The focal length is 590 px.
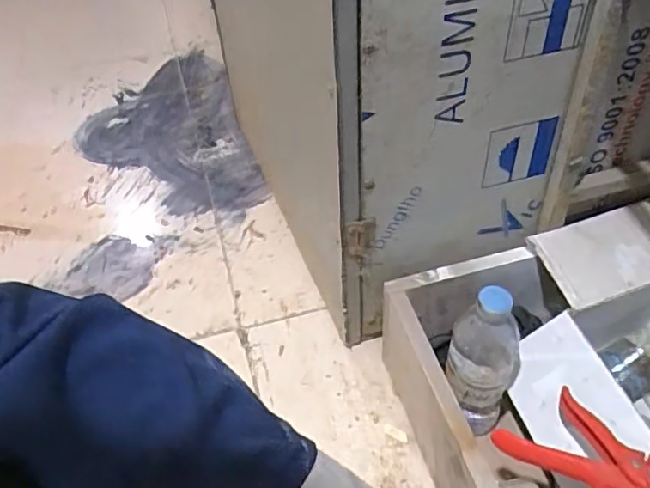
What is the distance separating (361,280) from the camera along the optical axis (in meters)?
0.68

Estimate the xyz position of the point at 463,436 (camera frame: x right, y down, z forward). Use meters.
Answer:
(0.121, 0.169, 0.522)

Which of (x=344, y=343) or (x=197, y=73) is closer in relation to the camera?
(x=344, y=343)

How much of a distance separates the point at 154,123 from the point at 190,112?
0.269 ft

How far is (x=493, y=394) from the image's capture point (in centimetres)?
60.2

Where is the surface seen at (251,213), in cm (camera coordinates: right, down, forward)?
(-11.9, -4.9, 96.1)

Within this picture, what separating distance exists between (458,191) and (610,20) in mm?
212

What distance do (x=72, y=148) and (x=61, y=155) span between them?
2.4 cm

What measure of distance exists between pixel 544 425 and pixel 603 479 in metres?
0.14

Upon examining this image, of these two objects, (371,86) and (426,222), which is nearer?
(371,86)

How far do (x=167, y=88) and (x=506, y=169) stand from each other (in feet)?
2.64

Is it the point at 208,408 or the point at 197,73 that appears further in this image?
the point at 197,73

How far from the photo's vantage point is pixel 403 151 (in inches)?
22.15

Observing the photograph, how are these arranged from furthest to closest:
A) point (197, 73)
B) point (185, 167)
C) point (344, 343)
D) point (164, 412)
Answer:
point (197, 73) → point (185, 167) → point (344, 343) → point (164, 412)

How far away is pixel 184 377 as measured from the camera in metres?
0.30

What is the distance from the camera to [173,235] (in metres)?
0.93

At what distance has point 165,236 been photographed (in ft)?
3.02

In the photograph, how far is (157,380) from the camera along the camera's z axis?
29.2 centimetres

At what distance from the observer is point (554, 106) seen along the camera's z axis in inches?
22.78

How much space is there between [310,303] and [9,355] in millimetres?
587

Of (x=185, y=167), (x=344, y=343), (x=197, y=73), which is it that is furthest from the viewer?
(x=197, y=73)

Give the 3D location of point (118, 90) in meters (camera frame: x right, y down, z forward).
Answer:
(-0.429, -0.318, 1.234)

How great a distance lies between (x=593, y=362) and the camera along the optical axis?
0.58m
